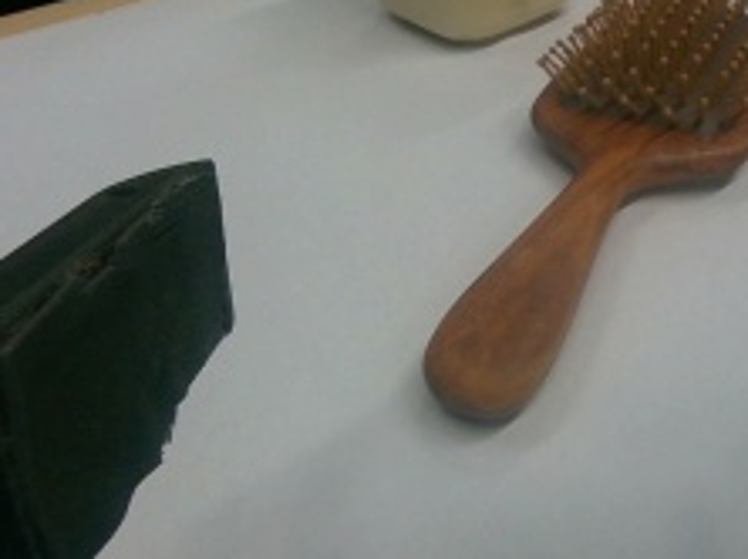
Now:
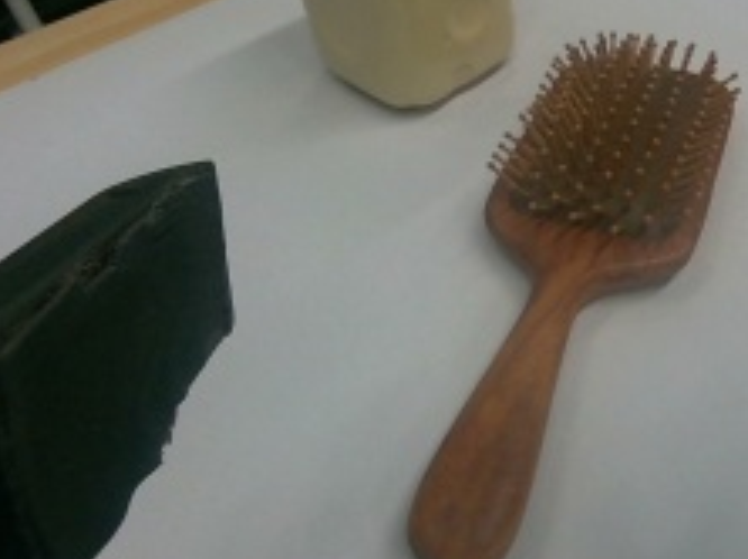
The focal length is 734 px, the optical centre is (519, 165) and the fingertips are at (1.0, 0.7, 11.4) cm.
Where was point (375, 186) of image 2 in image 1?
[422, 100]
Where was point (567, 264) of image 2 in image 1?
[615, 150]
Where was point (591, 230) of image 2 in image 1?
[642, 125]
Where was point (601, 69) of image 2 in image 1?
out of view
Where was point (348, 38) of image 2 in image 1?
out of view
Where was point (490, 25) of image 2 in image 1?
out of view
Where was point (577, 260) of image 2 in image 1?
[626, 148]
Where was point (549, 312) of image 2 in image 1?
[593, 186]
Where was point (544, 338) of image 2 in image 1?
[587, 205]
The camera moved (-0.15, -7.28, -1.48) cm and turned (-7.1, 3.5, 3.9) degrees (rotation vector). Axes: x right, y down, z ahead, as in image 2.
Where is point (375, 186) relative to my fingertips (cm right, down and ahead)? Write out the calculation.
Same point in image 1: (422, 100)
Lens distortion: small
Without the rotation = (422, 100) rotated by (7.1, -3.5, -3.9) degrees = (366, 14)
Shift in y = 14 - 186 = -172 px
Pixels from centre = 14 - 165 = -151 px
Depth = (focal length * move down - pixels from centre * move ahead) / shift = (734 * (-7.28) - (-151) * (-1.48)) / (-172) = (-5343.52 - 223.48) / (-172) = -5567 / (-172) = 32.4 cm
Right of the camera = (x - centre x) * depth / focal length = (375 - 519) * 32.4 / 734 = -6.4 cm
Down from the camera = (y - centre y) * depth / focal length = (186 - 165) * 32.4 / 734 = 0.9 cm
From the fingertips = (right, down, depth) - fingertips = (-6.4, 0.9, 32.4) - (1.0, 0.7, 11.4) = (-7.4, 0.2, 21.0) cm
Between the fingers? no
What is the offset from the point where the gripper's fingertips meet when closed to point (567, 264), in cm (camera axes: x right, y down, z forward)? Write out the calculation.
Same point in image 1: (615, 150)
Lens distortion: small
Without the rotation = (615, 150) rotated by (7.1, -3.5, -3.9) degrees = (566, 54)
Shift in y = 54 - 264 = -210 px
Pixels from centre = 54 - 165 = -111 px
Depth = (focal length * move down - pixels from centre * move ahead) / shift = (734 * (-7.28) - (-111) * (-1.48)) / (-210) = (-5343.52 - 164.28) / (-210) = -5507.8 / (-210) = 26.2 cm
Right of the camera = (x - centre x) * depth / focal length = (567 - 519) * 26.2 / 734 = 1.7 cm
Down from the camera = (y - centre y) * depth / focal length = (264 - 165) * 26.2 / 734 = 3.5 cm
From the fingertips = (right, down, depth) - fingertips = (1.7, 3.5, 26.2) - (1.0, 0.7, 11.4) = (0.7, 2.8, 14.8) cm
Between the fingers? no
